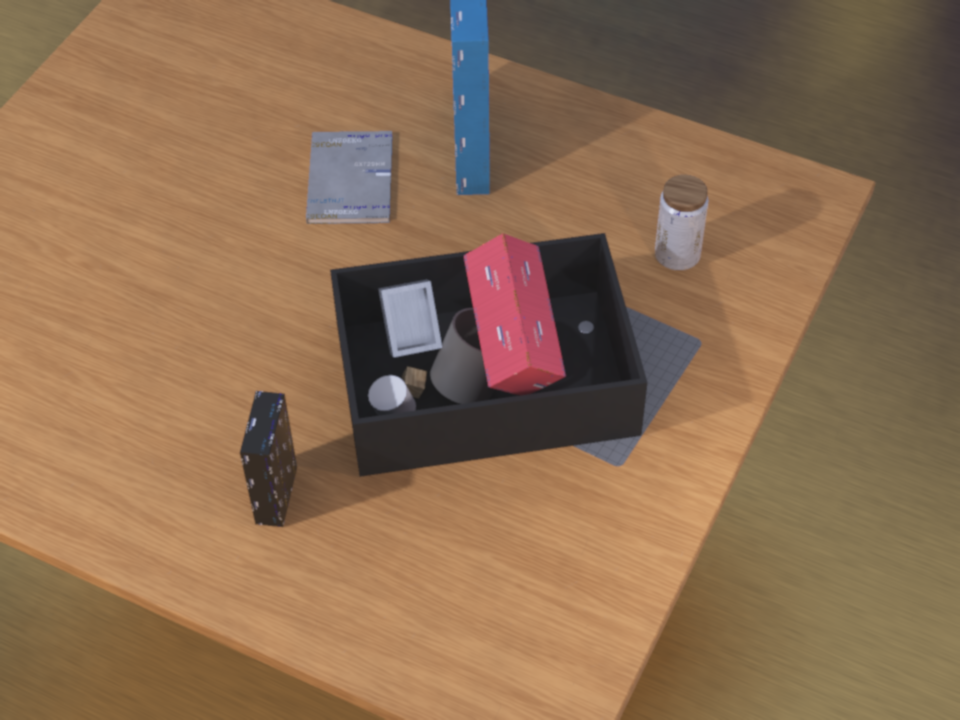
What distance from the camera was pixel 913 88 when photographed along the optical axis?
354.1cm

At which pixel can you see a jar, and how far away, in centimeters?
[681, 222], 235.9 centimeters

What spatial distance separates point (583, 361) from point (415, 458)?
287 mm

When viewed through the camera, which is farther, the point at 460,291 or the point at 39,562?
the point at 39,562

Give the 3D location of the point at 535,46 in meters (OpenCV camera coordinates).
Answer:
(0.119, -0.670, 3.630)

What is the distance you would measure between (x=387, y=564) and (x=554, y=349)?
347 mm

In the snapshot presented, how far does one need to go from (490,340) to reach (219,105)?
2.441 feet

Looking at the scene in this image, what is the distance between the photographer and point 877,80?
355.6 cm

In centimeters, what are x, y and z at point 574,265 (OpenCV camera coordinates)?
(13.2, -13.2, 236.5)

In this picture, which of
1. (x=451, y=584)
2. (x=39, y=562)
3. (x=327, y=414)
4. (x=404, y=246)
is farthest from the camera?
(x=39, y=562)

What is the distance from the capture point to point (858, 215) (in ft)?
8.233

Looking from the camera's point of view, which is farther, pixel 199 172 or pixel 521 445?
pixel 199 172

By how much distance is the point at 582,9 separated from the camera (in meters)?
3.699

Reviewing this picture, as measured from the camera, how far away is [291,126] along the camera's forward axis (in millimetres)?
2632

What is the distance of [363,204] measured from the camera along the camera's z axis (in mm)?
2516

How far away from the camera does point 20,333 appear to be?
2390mm

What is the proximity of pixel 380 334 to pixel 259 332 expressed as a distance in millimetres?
171

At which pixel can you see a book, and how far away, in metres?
(349, 177), 2.550 metres

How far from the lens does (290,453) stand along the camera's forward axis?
86.26 inches
